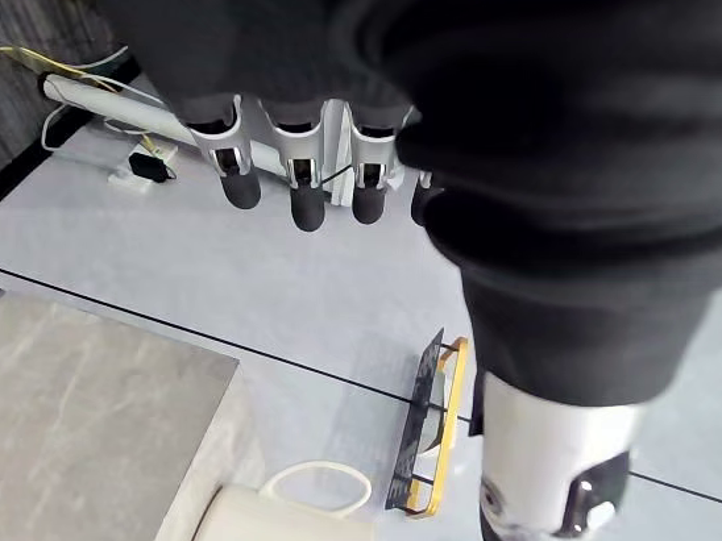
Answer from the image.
Please give distance of pixel x=305, y=413 from pixel x=565, y=508. (in meters)
~0.629 m
Range to pixel x=305, y=413 in meters?
~0.661 m
Which one's further back, pixel x=223, y=315 or pixel x=386, y=261?
pixel x=386, y=261
